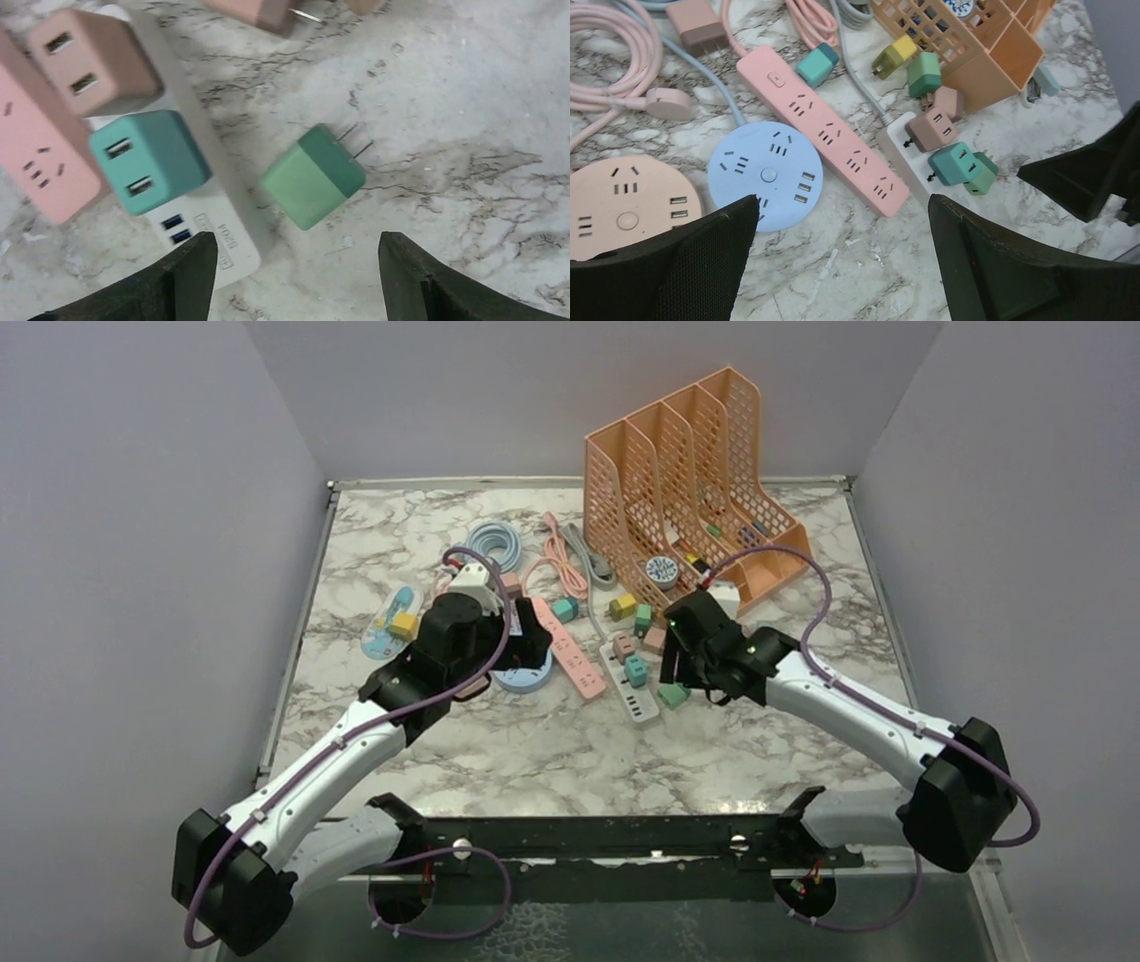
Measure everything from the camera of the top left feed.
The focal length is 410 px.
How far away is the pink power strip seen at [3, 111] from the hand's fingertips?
roughly 19.2 cm

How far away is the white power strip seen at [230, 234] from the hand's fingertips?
roughly 8.6 cm

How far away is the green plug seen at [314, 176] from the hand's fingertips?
roughly 7.2 cm

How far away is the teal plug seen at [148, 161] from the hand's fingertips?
roughly 7.4 cm

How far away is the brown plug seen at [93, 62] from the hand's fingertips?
roughly 11.0 cm

